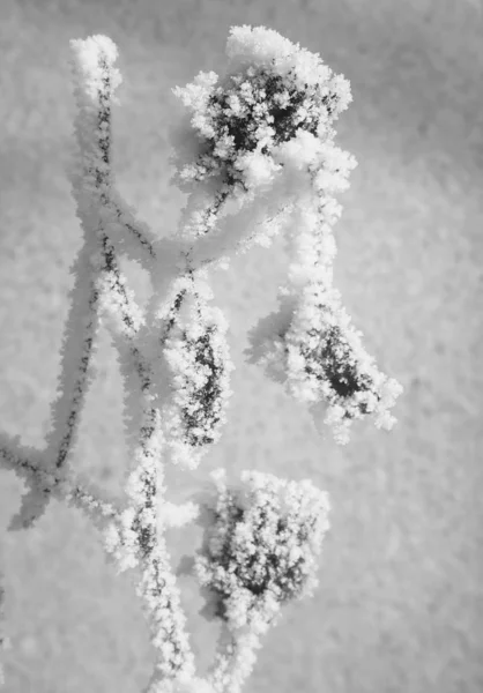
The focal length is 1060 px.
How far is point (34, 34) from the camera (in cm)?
12.7
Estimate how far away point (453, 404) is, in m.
0.142
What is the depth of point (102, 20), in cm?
12.7
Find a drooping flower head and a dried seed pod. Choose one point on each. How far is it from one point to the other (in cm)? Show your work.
Drooping flower head: at (252, 111), depth ≈ 12.2 cm
Dried seed pod: at (194, 374), depth ≈ 12.5 cm
Difference across the image ≈ 3.1 cm
Depth difference = 12.5 - 12.2 = 0.3 cm
Straight-line distance = √(difference across the image² + depth difference²) = √(3.1² + 0.3²) = 3.1 cm
